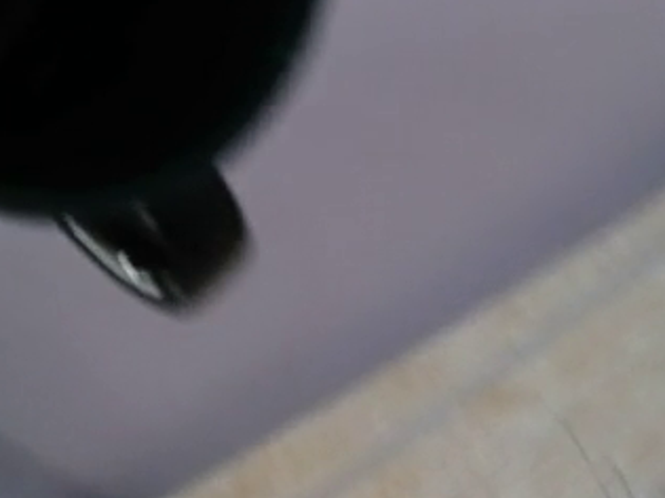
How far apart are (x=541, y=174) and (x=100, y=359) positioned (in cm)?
33.5

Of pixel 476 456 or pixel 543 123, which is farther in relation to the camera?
pixel 543 123

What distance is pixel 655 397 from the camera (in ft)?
1.86

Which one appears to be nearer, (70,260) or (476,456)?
(476,456)

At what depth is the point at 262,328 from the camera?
74.6 centimetres

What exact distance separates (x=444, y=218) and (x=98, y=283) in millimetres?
242

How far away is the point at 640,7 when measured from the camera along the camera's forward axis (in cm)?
73.5

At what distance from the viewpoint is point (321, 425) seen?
70.9cm

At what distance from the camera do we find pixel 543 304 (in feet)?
2.29

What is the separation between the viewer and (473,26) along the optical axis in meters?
0.71

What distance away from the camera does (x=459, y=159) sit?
73.9 cm

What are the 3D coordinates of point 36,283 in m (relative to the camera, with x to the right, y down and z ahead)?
(-0.195, 0.024, 0.698)

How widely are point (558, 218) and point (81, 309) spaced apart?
0.34 m

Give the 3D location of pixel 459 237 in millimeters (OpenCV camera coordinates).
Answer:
(90, -8, 759)

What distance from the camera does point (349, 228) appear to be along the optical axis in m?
0.74

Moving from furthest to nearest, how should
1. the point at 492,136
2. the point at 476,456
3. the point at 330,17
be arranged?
the point at 492,136
the point at 330,17
the point at 476,456

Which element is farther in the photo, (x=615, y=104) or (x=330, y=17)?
(x=615, y=104)

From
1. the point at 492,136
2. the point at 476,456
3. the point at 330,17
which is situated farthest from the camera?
the point at 492,136

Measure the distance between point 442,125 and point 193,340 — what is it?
22.5cm

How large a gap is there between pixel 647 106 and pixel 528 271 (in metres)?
0.15

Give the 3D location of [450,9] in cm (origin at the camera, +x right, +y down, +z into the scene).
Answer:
(7.9, -15.9, 70.3)

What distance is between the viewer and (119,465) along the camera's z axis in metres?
0.76

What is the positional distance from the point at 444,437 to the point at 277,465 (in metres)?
0.12
